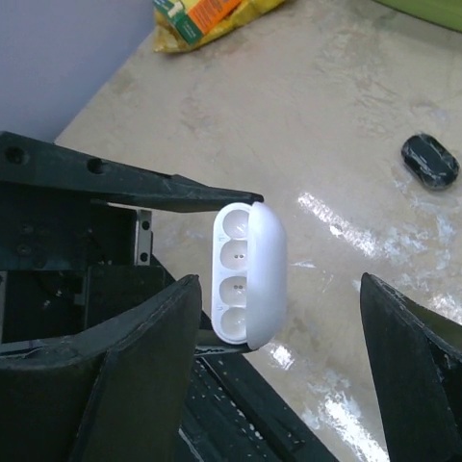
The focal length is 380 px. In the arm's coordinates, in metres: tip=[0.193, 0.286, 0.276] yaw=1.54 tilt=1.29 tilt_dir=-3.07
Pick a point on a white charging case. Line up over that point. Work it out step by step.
White charging case: at (248, 281)
Spot straight below the gripper: (366, 349)
Error right in the picture ≈ -0.022 m
Error up in the picture ≈ 0.007 m
Picture right, in the arm's axes = (cos(yaw), sin(yaw)) = (cos(1.54), sin(1.54)) = (0.031, 1.000)
Picture up, in the arm's axes = (-sin(yaw), cos(yaw)) = (-1.000, 0.031)
Move = error right × picture right + error up × picture up = -0.022 × (0.031, 1.000) + 0.007 × (-1.000, 0.031) = (-0.008, -0.022) m
Target = tip + move = (0.193, 0.286) + (-0.008, -0.022) = (0.185, 0.264) m
Distance to move = √((-0.008)² + (-0.022)²) = 0.023 m
Lined up already (within 0.02 m)? 0.023 ≥ 0.02, so no
